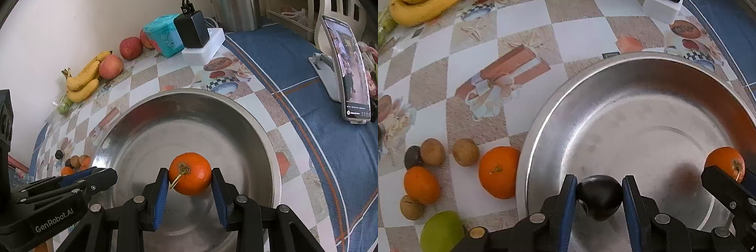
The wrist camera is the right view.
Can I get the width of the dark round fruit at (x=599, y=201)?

27 millimeters

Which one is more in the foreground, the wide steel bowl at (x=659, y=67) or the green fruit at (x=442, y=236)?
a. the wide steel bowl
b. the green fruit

b.

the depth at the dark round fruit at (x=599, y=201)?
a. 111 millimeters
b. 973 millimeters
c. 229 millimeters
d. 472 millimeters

a.

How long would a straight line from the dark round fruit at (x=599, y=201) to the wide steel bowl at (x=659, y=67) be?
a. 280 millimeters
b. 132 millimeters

b.

